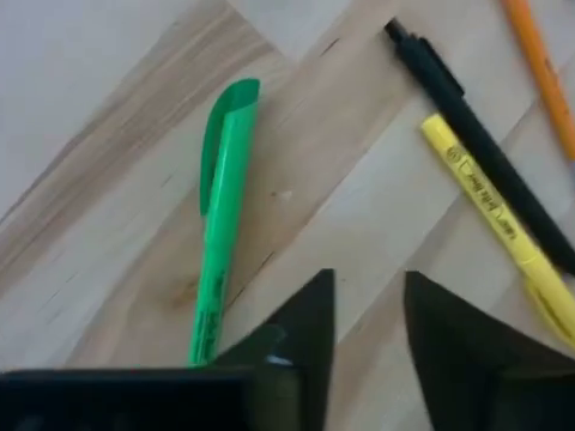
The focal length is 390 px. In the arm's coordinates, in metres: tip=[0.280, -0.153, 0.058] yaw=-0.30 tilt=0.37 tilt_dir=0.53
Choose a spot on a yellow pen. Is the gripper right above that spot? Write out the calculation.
Yellow pen: at (556, 304)
Spot straight below the gripper: (324, 255)
Offset right in the picture ≈ 0.107 m
Offset up in the picture ≈ -0.025 m
Picture right, in the arm's axes = (cos(yaw), sin(yaw)) = (cos(-0.30), sin(-0.30)) = (0.955, -0.296)
Picture up, in the arm's axes = (-sin(yaw), cos(yaw)) = (0.296, 0.955)
Move = offset right * picture right + offset up * picture up = 0.107 * (0.955, -0.296) + (-0.025) * (0.296, 0.955) = (0.095, -0.056) m
Target = tip + move = (0.280, -0.153) + (0.095, -0.056) = (0.375, -0.209) m
Length of the move = sqrt(0.095^2 + (-0.056)^2) = 0.110 m
Lined up (within 0.02 m)? 0.110 >= 0.02, so no
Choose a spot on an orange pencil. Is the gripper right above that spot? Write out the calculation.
Orange pencil: at (538, 64)
Spot straight below the gripper: (324, 255)
Offset right in the picture ≈ 0.094 m
Offset up in the picture ≈ 0.084 m
Picture right, in the arm's axes = (cos(yaw), sin(yaw)) = (cos(-0.30), sin(-0.30)) = (0.955, -0.296)
Picture up, in the arm's axes = (-sin(yaw), cos(yaw)) = (0.296, 0.955)
Move = offset right * picture right + offset up * picture up = 0.094 * (0.955, -0.296) + 0.084 * (0.296, 0.955) = (0.115, 0.052) m
Target = tip + move = (0.280, -0.153) + (0.115, 0.052) = (0.395, -0.101) m
Length of the move = sqrt(0.115^2 + 0.052^2) = 0.126 m
Lined up (within 0.02 m)? 0.126 >= 0.02, so no
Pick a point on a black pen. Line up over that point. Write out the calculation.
Black pen: at (416, 52)
Spot straight below the gripper: (324, 255)
Offset right in the picture ≈ 0.036 m
Offset up in the picture ≈ 0.084 m
Picture right, in the arm's axes = (cos(yaw), sin(yaw)) = (cos(-0.30), sin(-0.30)) = (0.955, -0.296)
Picture up, in the arm's axes = (-sin(yaw), cos(yaw)) = (0.296, 0.955)
Move = offset right * picture right + offset up * picture up = 0.036 * (0.955, -0.296) + 0.084 * (0.296, 0.955) = (0.059, 0.070) m
Target = tip + move = (0.280, -0.153) + (0.059, 0.070) = (0.339, -0.083) m
Length of the move = sqrt(0.059^2 + 0.070^2) = 0.092 m
Lined up before moving (within 0.02 m)? 0.092 >= 0.02, so no
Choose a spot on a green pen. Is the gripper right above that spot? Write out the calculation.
Green pen: at (234, 109)
Spot straight below the gripper: (324, 255)
Offset right in the picture ≈ -0.036 m
Offset up in the picture ≈ 0.057 m
Picture right, in the arm's axes = (cos(yaw), sin(yaw)) = (cos(-0.30), sin(-0.30)) = (0.955, -0.296)
Picture up, in the arm's axes = (-sin(yaw), cos(yaw)) = (0.296, 0.955)
Move = offset right * picture right + offset up * picture up = -0.036 * (0.955, -0.296) + 0.057 * (0.296, 0.955) = (-0.018, 0.065) m
Target = tip + move = (0.280, -0.153) + (-0.018, 0.065) = (0.262, -0.088) m
Length of the move = sqrt((-0.018)^2 + 0.065^2) = 0.067 m
Lined up (within 0.02 m)? 0.067 >= 0.02, so no
